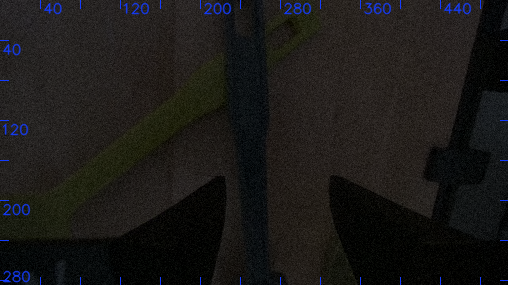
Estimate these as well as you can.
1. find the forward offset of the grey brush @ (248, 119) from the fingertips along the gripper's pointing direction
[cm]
2.7
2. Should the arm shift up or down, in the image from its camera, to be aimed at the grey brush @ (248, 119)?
up
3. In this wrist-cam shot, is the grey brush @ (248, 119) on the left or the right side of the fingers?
left
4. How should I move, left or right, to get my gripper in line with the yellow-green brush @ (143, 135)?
left
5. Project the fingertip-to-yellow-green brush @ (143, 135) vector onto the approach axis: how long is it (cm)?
1.5
